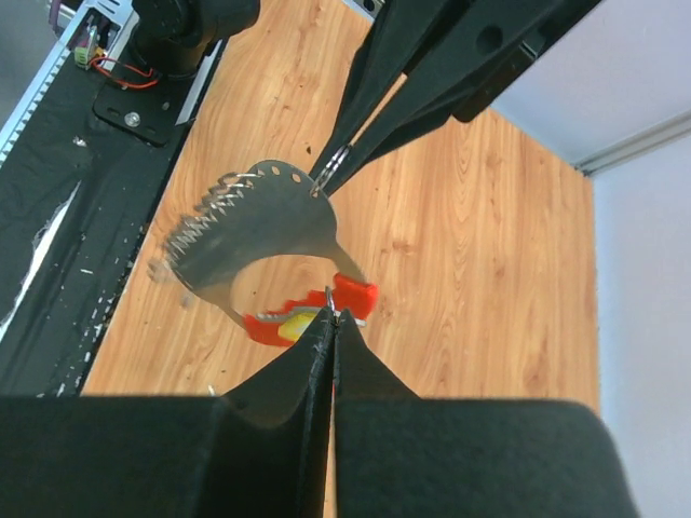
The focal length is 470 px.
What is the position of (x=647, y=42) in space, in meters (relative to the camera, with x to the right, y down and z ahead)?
(0.458, -0.329, 0.688)

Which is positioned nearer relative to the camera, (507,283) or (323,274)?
(323,274)

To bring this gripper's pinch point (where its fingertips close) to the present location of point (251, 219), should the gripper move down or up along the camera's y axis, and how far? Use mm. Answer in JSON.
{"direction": "up", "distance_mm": 35}

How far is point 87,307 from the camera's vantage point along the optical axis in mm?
390

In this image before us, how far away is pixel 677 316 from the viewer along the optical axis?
70.2 cm

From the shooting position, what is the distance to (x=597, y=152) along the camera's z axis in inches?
35.65

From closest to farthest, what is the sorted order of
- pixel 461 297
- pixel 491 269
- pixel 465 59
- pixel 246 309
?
1. pixel 465 59
2. pixel 246 309
3. pixel 461 297
4. pixel 491 269

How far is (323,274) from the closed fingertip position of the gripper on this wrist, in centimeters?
37.0

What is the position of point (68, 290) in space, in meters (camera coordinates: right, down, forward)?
(-0.228, 0.026, 0.385)

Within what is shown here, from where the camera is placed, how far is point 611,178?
89.3 centimetres

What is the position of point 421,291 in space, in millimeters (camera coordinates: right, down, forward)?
(97, 42, 590)

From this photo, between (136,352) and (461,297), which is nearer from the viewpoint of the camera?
(136,352)

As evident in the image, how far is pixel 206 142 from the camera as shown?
486mm

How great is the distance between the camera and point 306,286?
1.654 ft

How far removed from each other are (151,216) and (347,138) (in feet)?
1.062

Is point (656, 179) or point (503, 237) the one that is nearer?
point (503, 237)

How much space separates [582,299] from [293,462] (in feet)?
2.735

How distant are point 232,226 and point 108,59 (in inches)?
13.89

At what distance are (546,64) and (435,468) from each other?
2.822 ft

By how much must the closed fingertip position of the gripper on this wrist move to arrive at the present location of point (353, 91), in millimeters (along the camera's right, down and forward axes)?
(7, -90, 46)

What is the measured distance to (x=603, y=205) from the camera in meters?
0.886

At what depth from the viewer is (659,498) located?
0.637 m

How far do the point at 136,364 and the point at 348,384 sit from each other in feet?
1.205

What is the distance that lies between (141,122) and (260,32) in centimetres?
20.5

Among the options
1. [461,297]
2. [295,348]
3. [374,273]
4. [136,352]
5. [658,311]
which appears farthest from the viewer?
[658,311]

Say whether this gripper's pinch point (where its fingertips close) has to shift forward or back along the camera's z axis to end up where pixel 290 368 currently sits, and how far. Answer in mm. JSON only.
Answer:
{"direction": "back", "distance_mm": 56}

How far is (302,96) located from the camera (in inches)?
22.45
